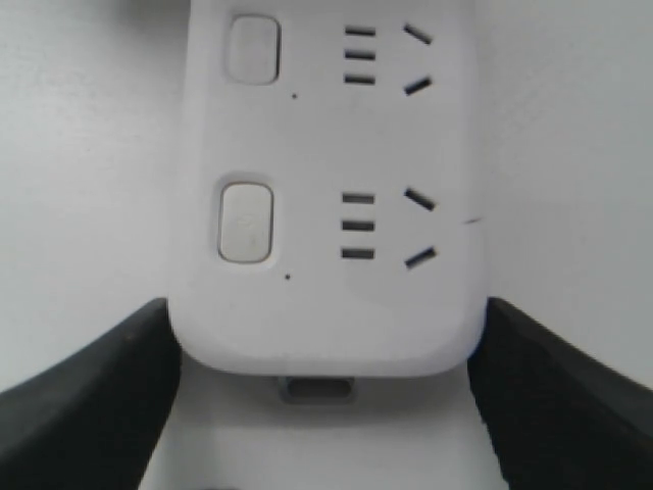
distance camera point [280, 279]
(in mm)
105 mm
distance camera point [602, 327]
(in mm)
142 mm
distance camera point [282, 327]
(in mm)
103 mm
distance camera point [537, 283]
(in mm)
143 mm
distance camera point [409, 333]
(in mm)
105 mm
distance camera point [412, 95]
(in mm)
119 mm
